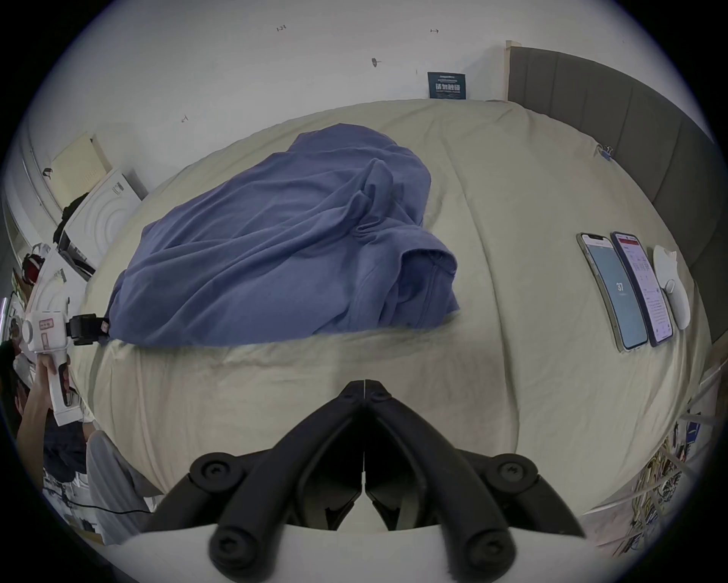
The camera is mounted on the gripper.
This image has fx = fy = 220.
What distance separates pixel (243, 359) from the camera? Say it as you would aloud. six inches
Can you see whether pixel (354, 152) or pixel (339, 109) is farther from the camera? pixel (339, 109)
How far off is pixel (277, 377) from whoever took this picture? Say it as you would aloud. six inches
Which object, pixel (545, 366) or pixel (252, 351), has more distance to the camera? pixel (252, 351)
